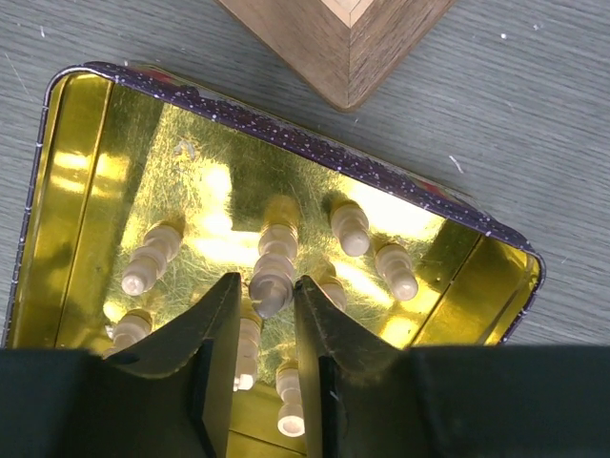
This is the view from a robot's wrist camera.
(1) The point at (x=169, y=343): less than 4.7 centimeters from camera?
A: Yes
B: No
Solution: B
(2) Checking: how far is the point at (x=604, y=43) from my camera right now?
A: 16.7 centimeters
B: 5.9 centimeters
C: 9.9 centimeters
D: 28.1 centimeters
Solution: A
(3) The point at (x=603, y=170) is how far from the camera?
A: 9.1 centimeters
B: 18.5 centimeters
Solution: B
(4) which is nearer, the point at (x=264, y=356) or the point at (x=365, y=227)
A: the point at (x=365, y=227)
B: the point at (x=264, y=356)
Solution: A
